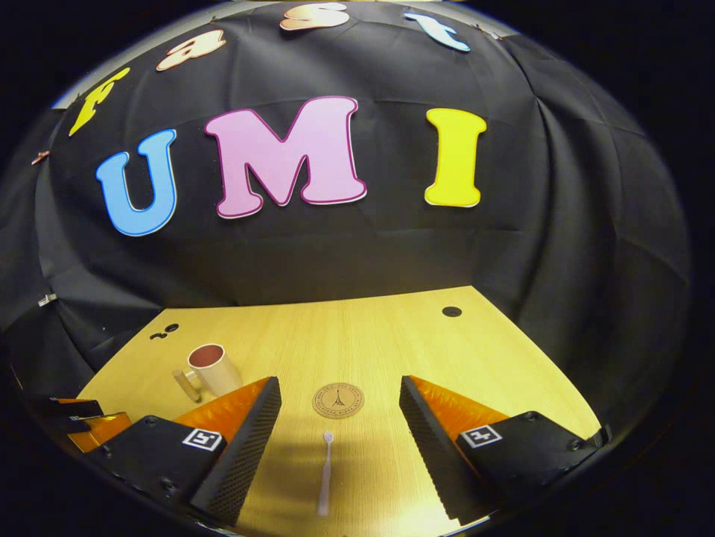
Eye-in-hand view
Depth reading at the point at 335,145? Round it. Answer in a sentence.
Answer:
I'd say 46 centimetres.
Depth reading at the point at 196,206? Round it. Answer in a sentence.
Answer:
I'd say 47 centimetres.
Depth reading at the point at 325,130? Round it. Answer in a sentence.
Answer:
I'd say 44 centimetres.
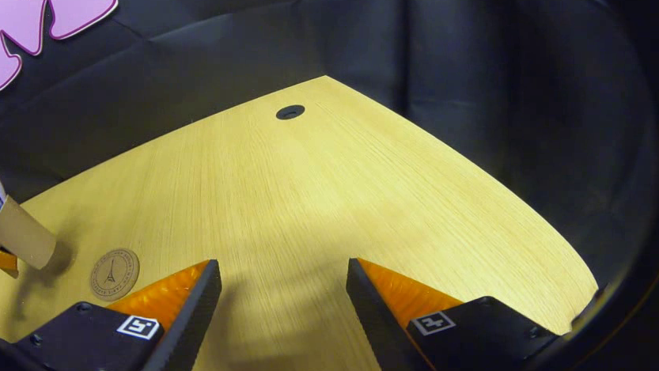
Depth reading at the point at 313,263? Round it. Answer in a sentence.
Answer:
I'd say 21 centimetres.
Depth reading at the point at 363,225? Round it. Answer in a sentence.
Answer:
I'd say 23 centimetres.
Depth reading at the point at 432,97? Round it. Answer in a sentence.
Answer:
I'd say 48 centimetres.
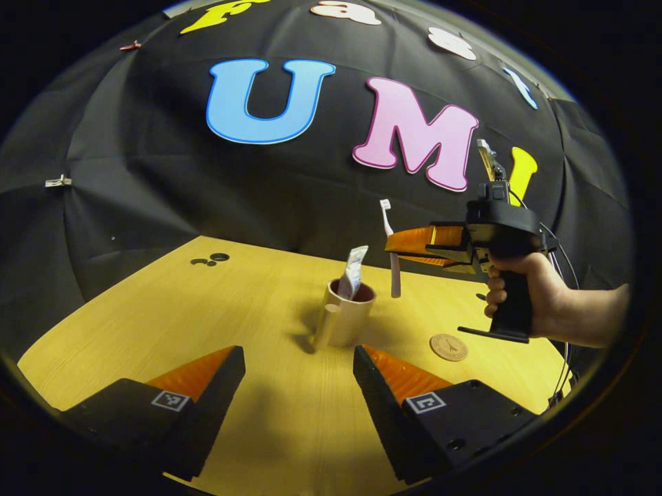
Depth reading at the point at 303,217? Round it. Answer in a sentence.
Answer:
I'd say 59 centimetres.
Depth reading at the point at 282,158? Round it. Answer in a sentence.
Answer:
I'd say 49 centimetres.
Depth reading at the point at 206,215? Round it. Answer in a sentence.
Answer:
I'd say 57 centimetres.
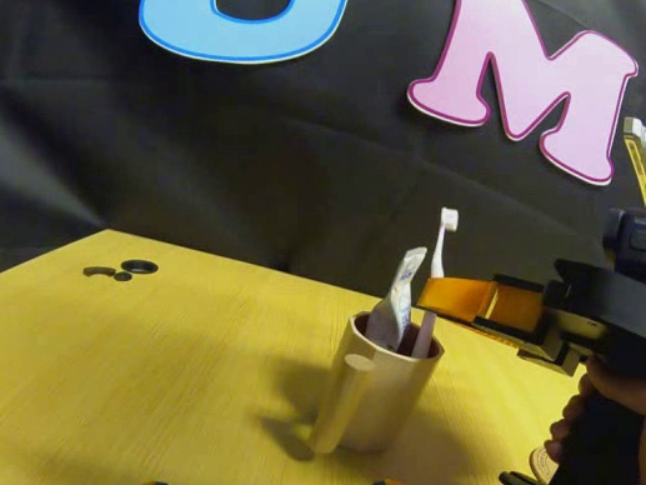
Depth reading at the point at 56,414? Round it. Answer in a sentence.
Answer:
I'd say 22 centimetres.
Depth reading at the point at 519,215? Round it. Answer in a sentence.
Answer:
I'd say 55 centimetres.
Depth reading at the point at 226,36? Round it. Answer in a sentence.
Answer:
I'd say 46 centimetres.
